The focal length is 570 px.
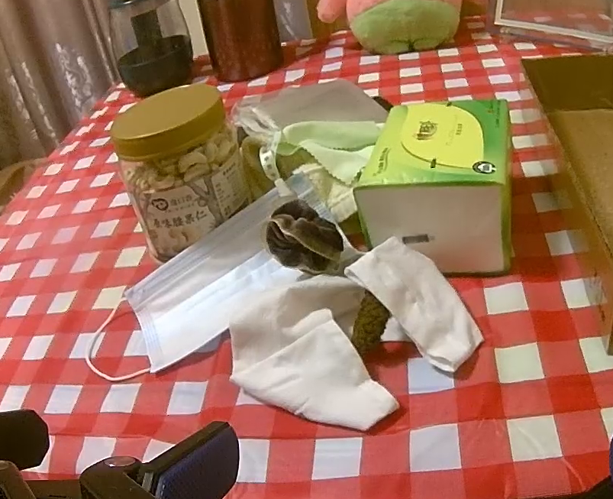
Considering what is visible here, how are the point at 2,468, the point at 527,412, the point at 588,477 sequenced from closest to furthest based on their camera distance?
the point at 2,468 → the point at 588,477 → the point at 527,412

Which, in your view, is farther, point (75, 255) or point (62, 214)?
point (62, 214)

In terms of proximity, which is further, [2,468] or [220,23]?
[220,23]

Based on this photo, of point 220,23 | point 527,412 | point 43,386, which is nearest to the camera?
point 527,412

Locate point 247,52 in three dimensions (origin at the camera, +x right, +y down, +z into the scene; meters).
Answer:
(-0.096, -0.292, 0.818)

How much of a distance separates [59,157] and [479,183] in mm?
645

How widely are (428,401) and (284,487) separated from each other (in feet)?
0.321

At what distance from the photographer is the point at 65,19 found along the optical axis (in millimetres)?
1837

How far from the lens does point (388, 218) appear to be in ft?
1.250

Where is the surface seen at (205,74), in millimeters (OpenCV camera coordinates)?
(-172, -284, 900)

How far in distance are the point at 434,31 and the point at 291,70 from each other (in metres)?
0.216

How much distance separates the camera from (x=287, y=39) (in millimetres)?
948

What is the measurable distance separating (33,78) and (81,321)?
75.60 inches

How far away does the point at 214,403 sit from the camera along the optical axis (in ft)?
1.184

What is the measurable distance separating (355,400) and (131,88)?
729 millimetres

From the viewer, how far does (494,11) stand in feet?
2.460

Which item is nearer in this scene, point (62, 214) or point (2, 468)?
point (2, 468)

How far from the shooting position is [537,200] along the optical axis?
447 millimetres

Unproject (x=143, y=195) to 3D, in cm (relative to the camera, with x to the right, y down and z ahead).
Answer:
(-12.8, -4.3, 43.3)

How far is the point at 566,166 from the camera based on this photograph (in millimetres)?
368

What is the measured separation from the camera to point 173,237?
17.70 inches

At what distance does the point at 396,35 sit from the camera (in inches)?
29.80

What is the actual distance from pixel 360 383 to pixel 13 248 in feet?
1.550
